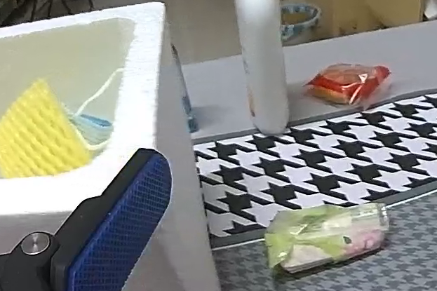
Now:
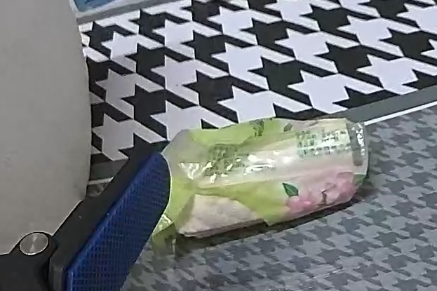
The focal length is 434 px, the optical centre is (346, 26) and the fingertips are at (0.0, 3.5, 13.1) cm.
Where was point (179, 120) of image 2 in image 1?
[263, 211]
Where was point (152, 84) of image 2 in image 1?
[238, 190]
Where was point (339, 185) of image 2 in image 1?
[374, 237]
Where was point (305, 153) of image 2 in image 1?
[355, 220]
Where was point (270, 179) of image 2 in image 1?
[336, 234]
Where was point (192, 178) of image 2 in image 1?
[294, 234]
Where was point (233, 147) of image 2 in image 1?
[317, 217]
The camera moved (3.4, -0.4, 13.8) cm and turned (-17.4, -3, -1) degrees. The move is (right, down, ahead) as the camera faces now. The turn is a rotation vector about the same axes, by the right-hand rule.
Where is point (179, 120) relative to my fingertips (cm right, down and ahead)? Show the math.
Match in image 1: (263, 211)
Lens distortion: large, but it has little effect on this depth
Corrected for the turn = (263, 211) rotated by (17.4, 3, 1) degrees = (290, 67)
Disparity in x = 290 - 179 = 111 px
Pixels from centre = 290 - 346 = -56 px
Depth = (focal length · move right - pixels from centre · move ahead) / disparity = (434 · 3.4 - (-56) · 13.8) / 111 = (1475.6 - (-772.8)) / 111 = 2248.4 / 111 = 20.3 cm
Right of the camera ≈ -8.4 cm
Down from the camera ≈ 4.8 cm
Offset = (right, down, depth) - fingertips = (-8.4, 4.8, 20.3) - (0.0, 3.5, 13.1) = (-8.4, 1.3, 7.2) cm
Is that point where the fingertips would close? no
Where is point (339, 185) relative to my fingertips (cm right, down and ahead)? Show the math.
Match in image 1: (374, 237)
Lens distortion: too large to triangulate
Depth ≈ 15.3 cm
Right of the camera ≈ -0.3 cm
Down from the camera ≈ 5.9 cm
Offset = (right, down, depth) - fingertips = (-0.3, 5.9, 15.3) - (0.0, 3.5, 13.1) = (-0.3, 2.4, 2.2) cm
Is that point where the fingertips would close? no
